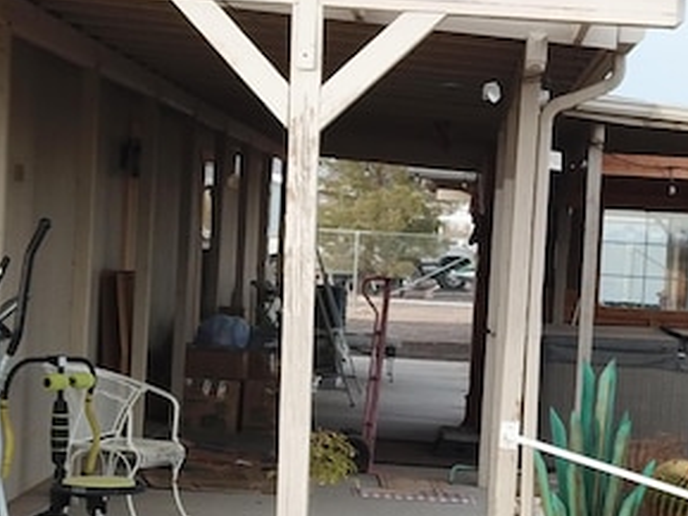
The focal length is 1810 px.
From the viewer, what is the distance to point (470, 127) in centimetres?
1377

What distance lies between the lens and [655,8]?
5282 mm

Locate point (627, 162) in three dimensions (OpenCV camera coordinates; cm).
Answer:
(171, -58, 1090)

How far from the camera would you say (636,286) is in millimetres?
16237

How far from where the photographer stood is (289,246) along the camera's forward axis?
15.2 ft

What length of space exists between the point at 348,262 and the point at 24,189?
29.1m

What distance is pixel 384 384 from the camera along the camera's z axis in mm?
18955

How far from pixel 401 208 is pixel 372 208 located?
2.89 feet

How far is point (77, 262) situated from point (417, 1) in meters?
5.46

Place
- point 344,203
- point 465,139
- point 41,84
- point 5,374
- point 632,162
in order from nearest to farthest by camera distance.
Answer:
point 5,374, point 41,84, point 632,162, point 465,139, point 344,203

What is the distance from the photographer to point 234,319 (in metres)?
13.6

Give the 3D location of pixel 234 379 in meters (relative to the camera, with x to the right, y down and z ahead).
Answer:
(-0.77, 0.86, 12.91)

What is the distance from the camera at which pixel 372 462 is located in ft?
38.0

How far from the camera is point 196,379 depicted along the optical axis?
1294 centimetres

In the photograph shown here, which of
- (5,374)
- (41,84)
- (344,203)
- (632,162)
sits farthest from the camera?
(344,203)

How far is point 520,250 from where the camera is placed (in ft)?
22.8

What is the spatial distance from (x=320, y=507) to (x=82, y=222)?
2.07 meters

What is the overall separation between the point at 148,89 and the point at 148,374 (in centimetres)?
249

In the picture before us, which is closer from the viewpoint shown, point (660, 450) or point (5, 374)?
point (5, 374)

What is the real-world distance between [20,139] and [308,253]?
421cm

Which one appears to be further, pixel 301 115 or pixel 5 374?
pixel 5 374

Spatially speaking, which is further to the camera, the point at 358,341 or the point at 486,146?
the point at 358,341

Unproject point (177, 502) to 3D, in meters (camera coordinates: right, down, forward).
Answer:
(-0.82, 1.20, 8.95)
